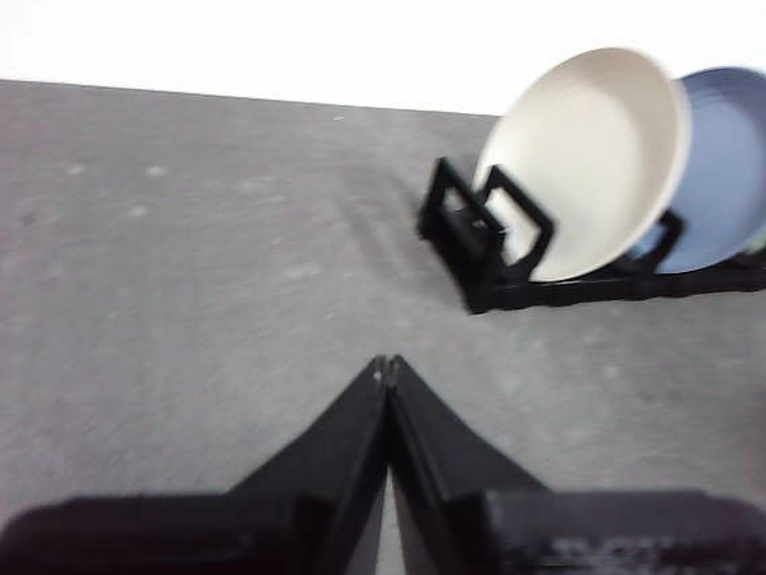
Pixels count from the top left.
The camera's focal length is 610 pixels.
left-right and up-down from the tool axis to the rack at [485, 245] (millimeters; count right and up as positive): 78, -93
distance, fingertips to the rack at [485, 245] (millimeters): 362
